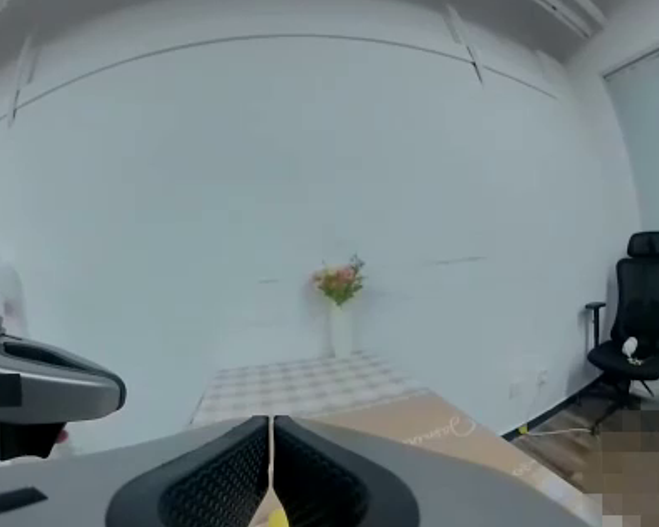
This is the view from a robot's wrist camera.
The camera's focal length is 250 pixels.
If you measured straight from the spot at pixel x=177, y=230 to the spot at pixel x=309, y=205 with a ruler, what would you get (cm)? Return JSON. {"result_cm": 49.6}
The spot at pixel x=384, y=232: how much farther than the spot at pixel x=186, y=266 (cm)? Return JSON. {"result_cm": 18.6}
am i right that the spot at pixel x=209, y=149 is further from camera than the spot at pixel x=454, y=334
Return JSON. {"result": false}
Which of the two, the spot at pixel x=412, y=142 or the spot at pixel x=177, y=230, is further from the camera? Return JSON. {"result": "spot at pixel x=412, y=142"}
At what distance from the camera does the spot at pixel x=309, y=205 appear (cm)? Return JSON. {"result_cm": 93.3}
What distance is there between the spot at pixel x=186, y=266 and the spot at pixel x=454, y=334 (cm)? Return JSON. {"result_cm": 114.0}
